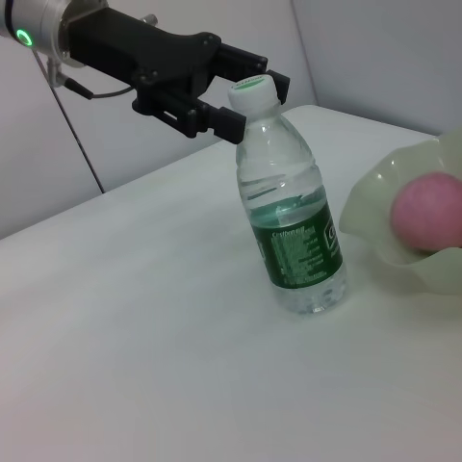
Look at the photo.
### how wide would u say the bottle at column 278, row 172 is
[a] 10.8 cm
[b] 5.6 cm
[b] 5.6 cm

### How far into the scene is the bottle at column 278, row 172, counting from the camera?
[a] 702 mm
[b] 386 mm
[b] 386 mm

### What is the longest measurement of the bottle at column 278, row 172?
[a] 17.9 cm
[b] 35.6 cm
[a] 17.9 cm

